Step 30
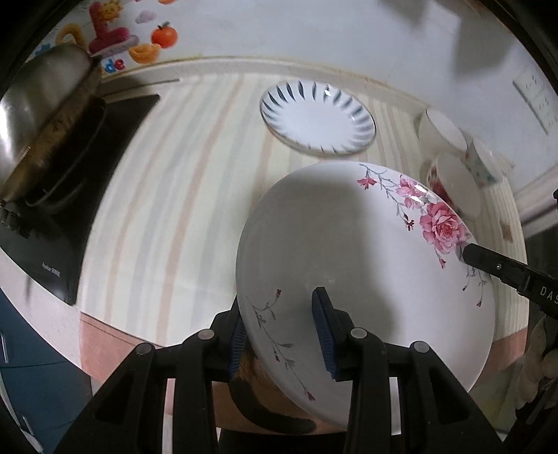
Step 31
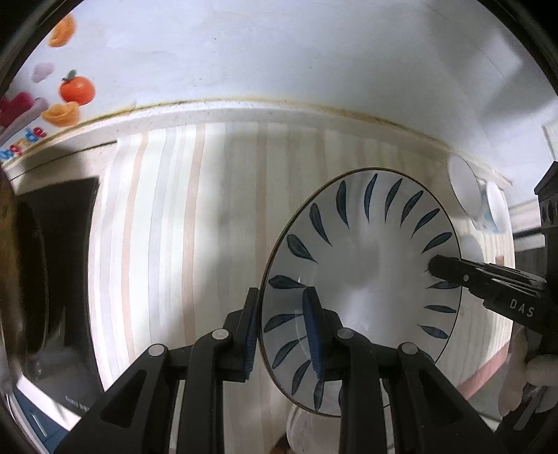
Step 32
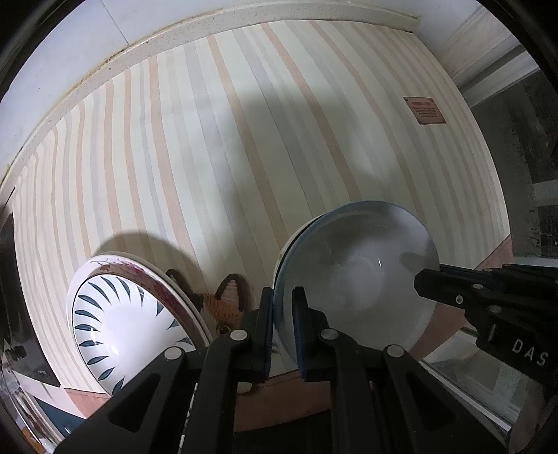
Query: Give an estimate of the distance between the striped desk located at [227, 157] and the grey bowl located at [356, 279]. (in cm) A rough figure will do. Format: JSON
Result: {"result_cm": 16}
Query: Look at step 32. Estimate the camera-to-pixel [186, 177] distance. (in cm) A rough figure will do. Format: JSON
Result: {"result_cm": 19}
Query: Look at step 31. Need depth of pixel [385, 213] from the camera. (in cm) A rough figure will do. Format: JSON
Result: {"result_cm": 17}
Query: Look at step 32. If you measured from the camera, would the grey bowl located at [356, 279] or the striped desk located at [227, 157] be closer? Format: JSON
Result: {"result": "grey bowl"}
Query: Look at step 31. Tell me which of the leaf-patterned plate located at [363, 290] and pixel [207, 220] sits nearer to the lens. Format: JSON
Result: {"result": "leaf-patterned plate located at [363, 290]"}
